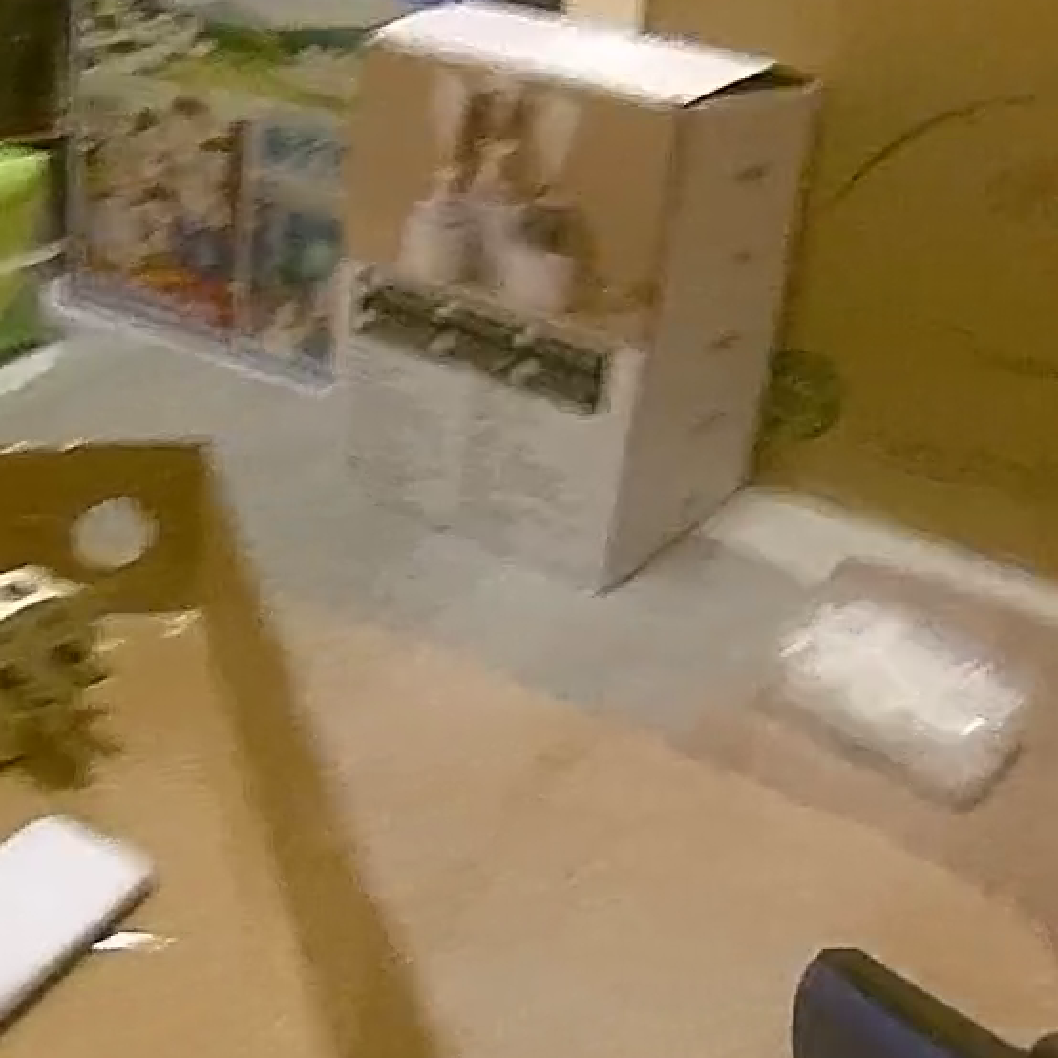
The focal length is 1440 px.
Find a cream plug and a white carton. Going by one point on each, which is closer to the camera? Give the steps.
Cream plug: pixel (21, 657), depth ≈ 38.2 cm
White carton: pixel (566, 266), depth ≈ 47.1 cm
Comparison: 38.2 < 47.1
Closer: cream plug
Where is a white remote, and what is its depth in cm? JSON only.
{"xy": [12, 944], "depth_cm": 32.3}
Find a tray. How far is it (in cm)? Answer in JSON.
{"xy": [212, 761], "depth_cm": 40.6}
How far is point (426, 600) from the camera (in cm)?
50.0
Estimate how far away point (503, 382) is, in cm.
50.4
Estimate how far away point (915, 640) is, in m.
0.458
